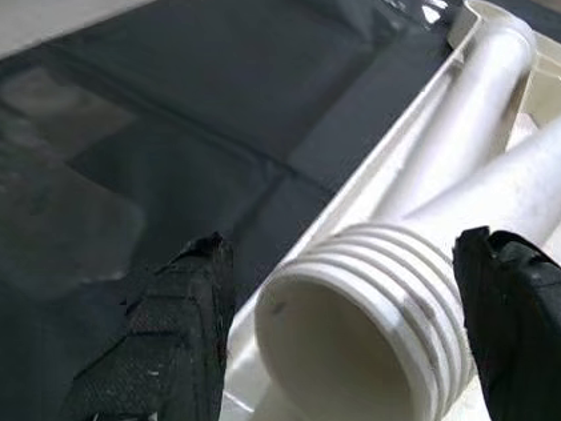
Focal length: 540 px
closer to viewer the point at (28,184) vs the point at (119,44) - The point at (28,184)
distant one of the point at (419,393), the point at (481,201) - The point at (481,201)
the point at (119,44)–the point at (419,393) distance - 10.3 in
